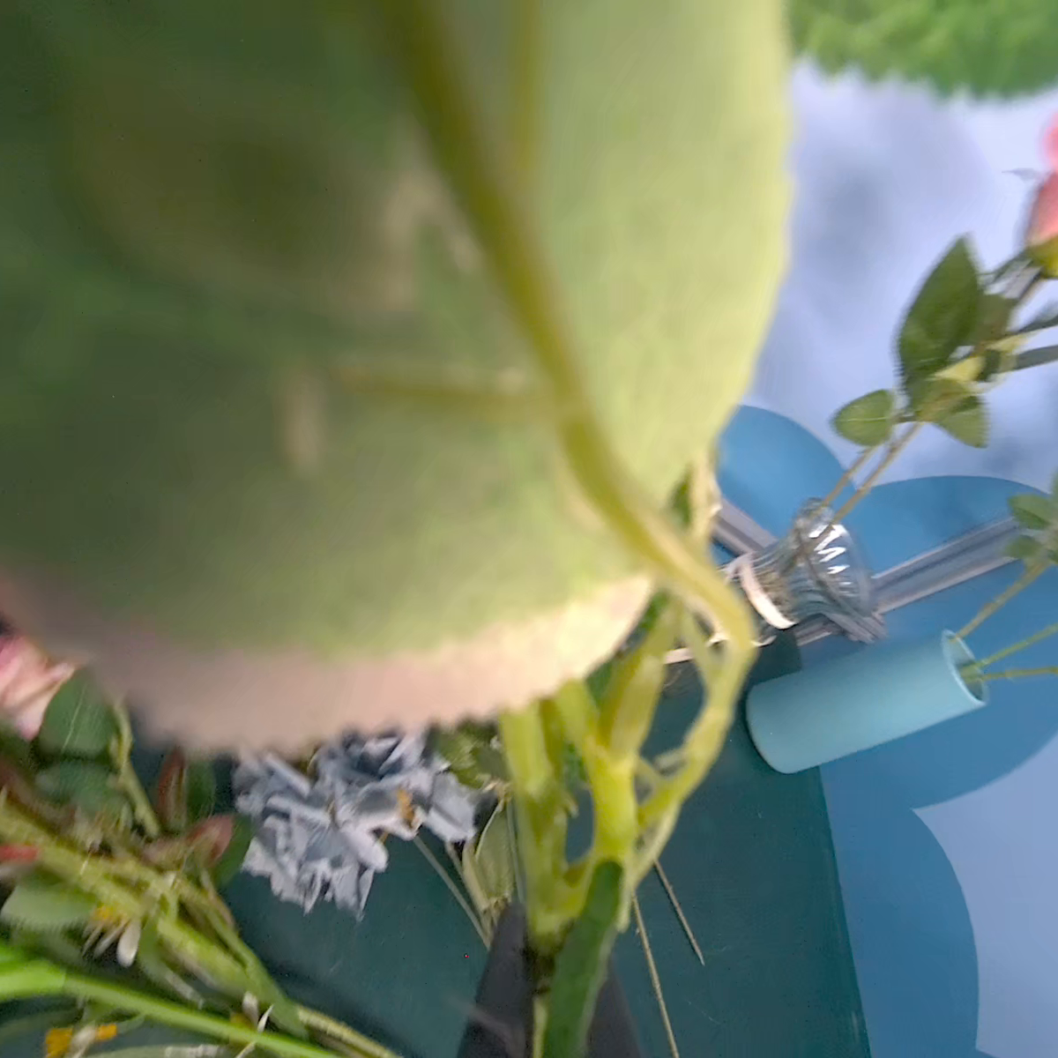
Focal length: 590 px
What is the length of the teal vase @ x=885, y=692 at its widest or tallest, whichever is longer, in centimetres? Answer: 20.8 centimetres.
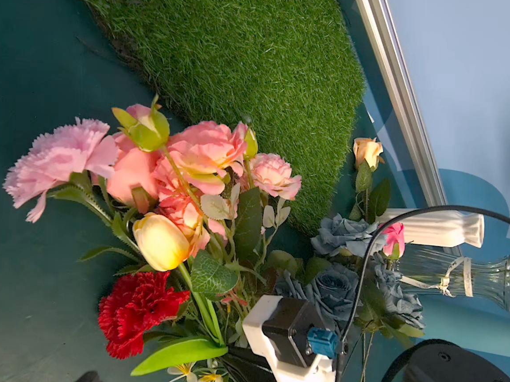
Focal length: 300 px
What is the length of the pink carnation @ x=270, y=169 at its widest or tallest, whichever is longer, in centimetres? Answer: 5.4 centimetres.
